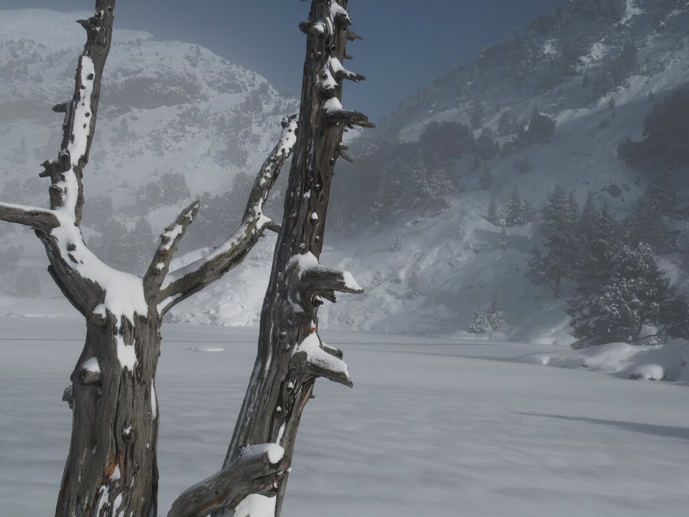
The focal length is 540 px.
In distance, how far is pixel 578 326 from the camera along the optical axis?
103ft

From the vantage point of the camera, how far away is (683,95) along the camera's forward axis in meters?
65.2

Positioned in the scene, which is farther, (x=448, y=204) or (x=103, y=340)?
(x=448, y=204)

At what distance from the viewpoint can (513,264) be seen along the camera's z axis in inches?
2226

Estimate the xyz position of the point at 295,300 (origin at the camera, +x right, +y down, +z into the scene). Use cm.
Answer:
(-28, 24, 308)

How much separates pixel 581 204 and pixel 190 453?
6389 centimetres

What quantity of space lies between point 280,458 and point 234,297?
2122 inches

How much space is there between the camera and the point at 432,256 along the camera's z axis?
62.0 meters

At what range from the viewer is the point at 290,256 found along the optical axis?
3.21 metres

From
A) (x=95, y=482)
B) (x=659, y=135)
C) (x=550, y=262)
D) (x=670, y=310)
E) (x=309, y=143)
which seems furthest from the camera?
(x=659, y=135)

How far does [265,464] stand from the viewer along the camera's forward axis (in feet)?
8.71

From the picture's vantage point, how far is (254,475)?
2676 millimetres

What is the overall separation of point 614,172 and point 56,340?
216 feet

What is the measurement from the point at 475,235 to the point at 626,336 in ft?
109

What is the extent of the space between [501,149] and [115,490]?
270 feet

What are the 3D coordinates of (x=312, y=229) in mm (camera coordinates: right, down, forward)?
(-191, -175, 3221)

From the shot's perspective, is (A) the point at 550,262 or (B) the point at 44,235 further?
(A) the point at 550,262

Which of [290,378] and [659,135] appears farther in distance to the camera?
[659,135]

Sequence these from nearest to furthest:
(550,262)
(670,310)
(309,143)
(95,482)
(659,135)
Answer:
(95,482) < (309,143) < (670,310) < (550,262) < (659,135)

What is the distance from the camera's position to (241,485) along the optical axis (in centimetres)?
271

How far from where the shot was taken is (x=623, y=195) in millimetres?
63281

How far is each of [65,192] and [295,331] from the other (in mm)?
1705

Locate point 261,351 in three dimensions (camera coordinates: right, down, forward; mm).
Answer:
(-486, 545, 3152)
